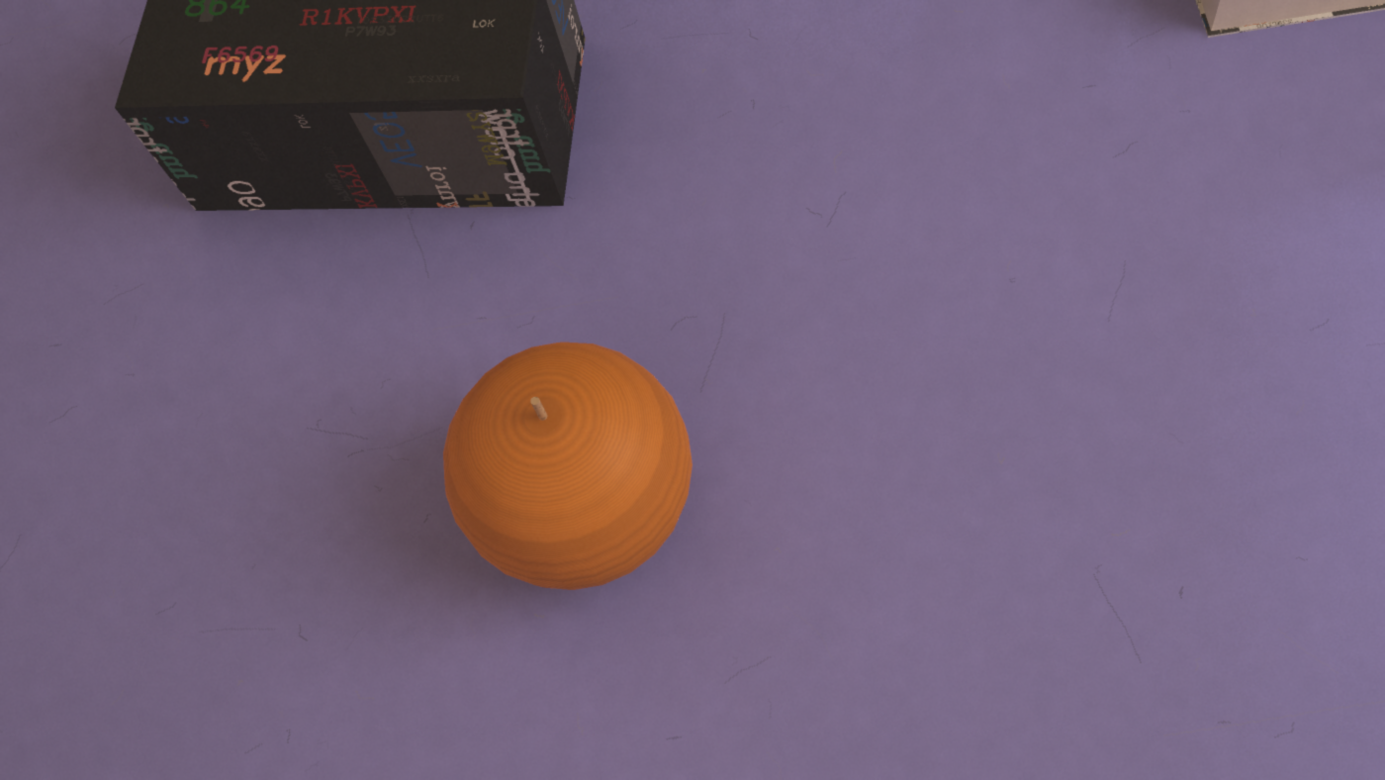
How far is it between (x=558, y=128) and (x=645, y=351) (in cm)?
8.9

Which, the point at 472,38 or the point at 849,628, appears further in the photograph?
the point at 472,38

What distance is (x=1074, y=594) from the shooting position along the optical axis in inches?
17.03

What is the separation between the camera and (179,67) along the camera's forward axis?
488mm

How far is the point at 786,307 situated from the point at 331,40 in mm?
179

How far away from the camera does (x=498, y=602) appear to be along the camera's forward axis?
0.455 metres

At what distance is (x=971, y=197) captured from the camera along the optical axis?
500 millimetres

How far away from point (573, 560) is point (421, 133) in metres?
0.166

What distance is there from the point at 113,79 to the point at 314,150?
134 millimetres

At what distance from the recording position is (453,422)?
1.391ft

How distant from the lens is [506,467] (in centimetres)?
40.2

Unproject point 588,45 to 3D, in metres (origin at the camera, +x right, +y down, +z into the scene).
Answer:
(-0.040, -0.133, 0.553)

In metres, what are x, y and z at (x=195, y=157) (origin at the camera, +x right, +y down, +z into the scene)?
(-0.177, -0.083, 0.508)

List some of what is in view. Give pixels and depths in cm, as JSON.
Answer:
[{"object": "box", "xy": [357, 101], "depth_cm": 47.2}]

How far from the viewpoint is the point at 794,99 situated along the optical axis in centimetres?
52.8

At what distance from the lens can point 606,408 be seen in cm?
40.7

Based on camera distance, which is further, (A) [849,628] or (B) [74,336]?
(B) [74,336]

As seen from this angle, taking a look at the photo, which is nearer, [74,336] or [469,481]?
[469,481]
